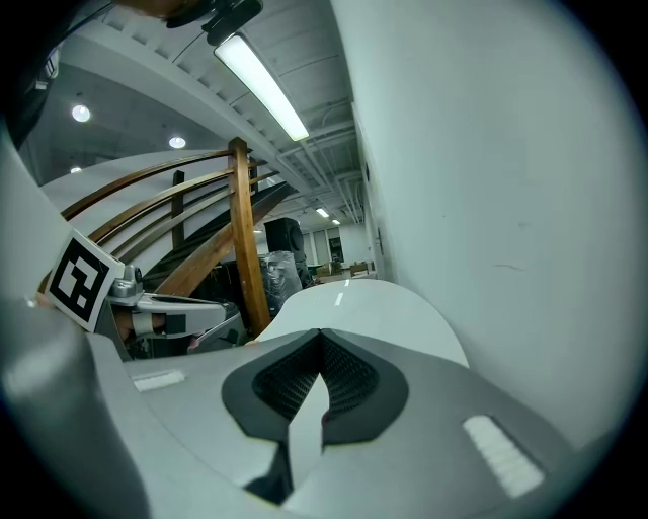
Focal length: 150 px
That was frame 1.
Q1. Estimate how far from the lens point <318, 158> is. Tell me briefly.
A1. Estimated at 6.5ft.

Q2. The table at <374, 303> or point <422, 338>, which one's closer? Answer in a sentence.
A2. That would be point <422, 338>.

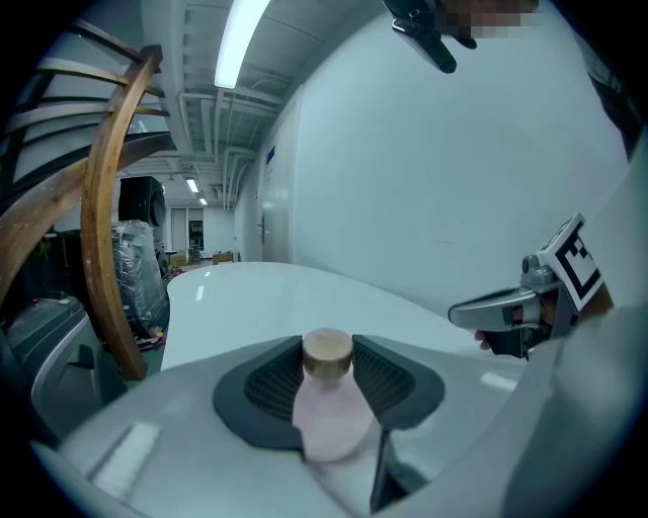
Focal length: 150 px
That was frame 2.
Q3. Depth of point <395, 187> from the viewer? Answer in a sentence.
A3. That's 1.3ft.

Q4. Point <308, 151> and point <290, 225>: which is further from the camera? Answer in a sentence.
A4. Point <290, 225> is the more distant one.

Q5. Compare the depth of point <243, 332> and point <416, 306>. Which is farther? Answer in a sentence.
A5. The farther one is point <416, 306>.

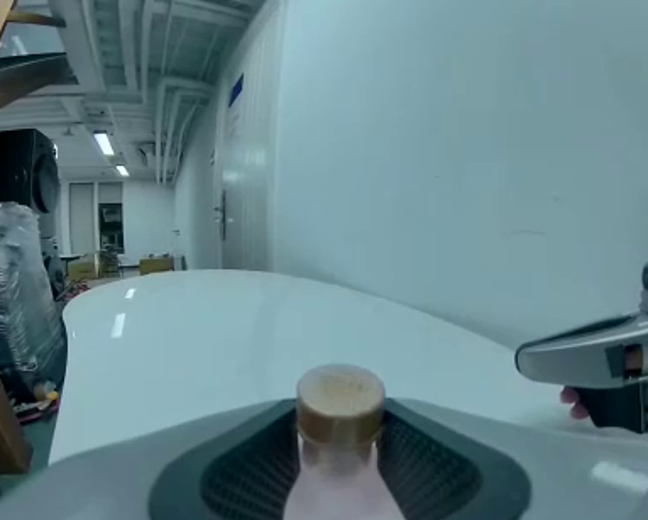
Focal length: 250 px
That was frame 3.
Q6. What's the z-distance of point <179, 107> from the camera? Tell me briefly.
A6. Looks like 7.5ft.

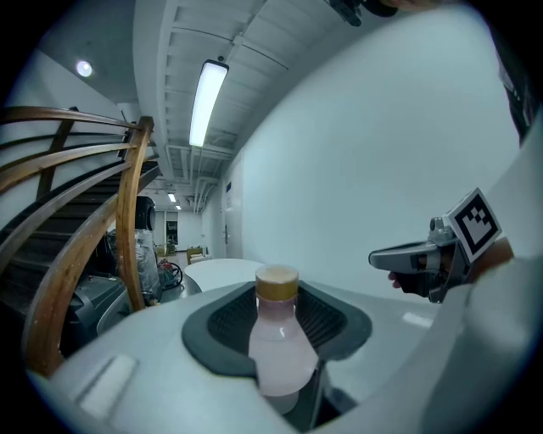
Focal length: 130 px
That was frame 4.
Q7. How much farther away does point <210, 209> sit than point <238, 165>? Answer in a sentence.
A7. Point <210, 209> is farther by 6.1ft.

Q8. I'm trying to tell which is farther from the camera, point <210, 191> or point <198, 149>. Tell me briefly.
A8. Point <210, 191>.

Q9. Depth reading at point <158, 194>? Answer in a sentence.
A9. Its depth is about 9.3ft.

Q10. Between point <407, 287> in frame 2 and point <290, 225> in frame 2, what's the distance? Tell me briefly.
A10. About 2.5ft.

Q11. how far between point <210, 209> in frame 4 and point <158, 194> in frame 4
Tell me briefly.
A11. Roughly 5.3ft.

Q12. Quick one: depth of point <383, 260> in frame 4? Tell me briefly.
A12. Looks like 0.5ft.

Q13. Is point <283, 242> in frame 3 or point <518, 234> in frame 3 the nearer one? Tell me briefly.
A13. Point <518, 234> in frame 3, by the look of it.

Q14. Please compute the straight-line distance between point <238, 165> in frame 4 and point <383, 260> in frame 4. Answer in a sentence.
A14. It's about 5.7ft.

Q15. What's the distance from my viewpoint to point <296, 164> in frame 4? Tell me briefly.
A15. Roughly 2.5ft from the viewpoint.

